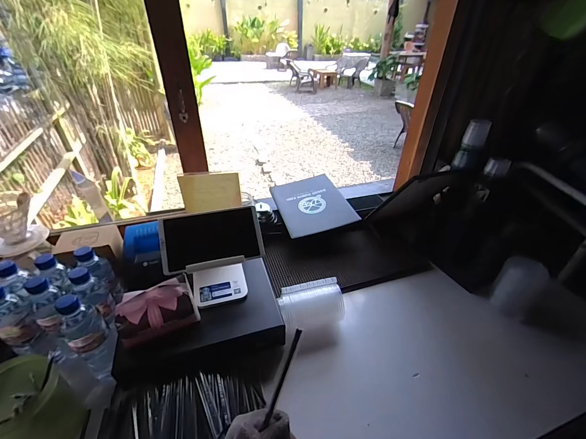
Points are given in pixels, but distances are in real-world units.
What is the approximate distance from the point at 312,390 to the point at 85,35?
2.072 metres

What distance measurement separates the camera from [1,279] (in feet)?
1.797

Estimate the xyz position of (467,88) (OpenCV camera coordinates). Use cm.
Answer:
(51.1, -38.4, 83.7)

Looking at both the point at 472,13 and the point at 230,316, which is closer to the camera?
the point at 230,316

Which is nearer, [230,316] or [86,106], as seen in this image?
[230,316]

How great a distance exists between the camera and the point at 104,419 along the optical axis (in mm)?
528

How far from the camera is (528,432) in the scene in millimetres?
619

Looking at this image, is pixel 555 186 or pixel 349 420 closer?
pixel 349 420

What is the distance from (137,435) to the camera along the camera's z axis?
1.588 feet

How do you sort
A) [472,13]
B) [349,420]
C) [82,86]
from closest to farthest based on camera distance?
[349,420] < [472,13] < [82,86]

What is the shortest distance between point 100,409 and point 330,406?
0.443 meters

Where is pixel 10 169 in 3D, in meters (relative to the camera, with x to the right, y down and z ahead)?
(-1.933, -0.344, 1.952)

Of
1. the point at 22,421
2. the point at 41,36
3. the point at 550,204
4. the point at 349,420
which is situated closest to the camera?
the point at 22,421

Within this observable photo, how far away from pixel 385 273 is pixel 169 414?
0.683 m

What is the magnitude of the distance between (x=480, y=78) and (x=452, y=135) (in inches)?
6.51

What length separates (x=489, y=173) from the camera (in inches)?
32.23

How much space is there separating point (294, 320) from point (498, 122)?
0.809m

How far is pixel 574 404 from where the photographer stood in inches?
21.69

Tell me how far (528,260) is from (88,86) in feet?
9.411

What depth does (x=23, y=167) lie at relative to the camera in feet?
6.828

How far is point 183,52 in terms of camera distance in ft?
2.218

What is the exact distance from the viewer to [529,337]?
0.664 m

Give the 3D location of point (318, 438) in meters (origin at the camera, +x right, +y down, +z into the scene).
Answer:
(0.050, 0.428, 0.558)
